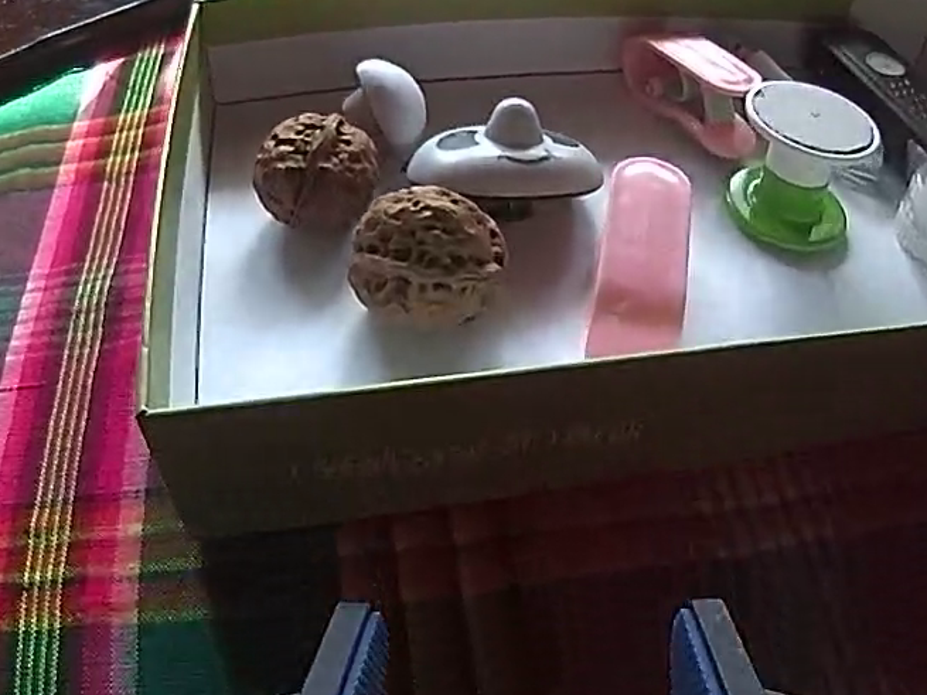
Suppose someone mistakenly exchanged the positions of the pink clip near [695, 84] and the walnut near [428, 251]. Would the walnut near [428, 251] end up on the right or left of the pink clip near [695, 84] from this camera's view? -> right
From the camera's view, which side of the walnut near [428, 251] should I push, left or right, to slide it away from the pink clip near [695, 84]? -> right
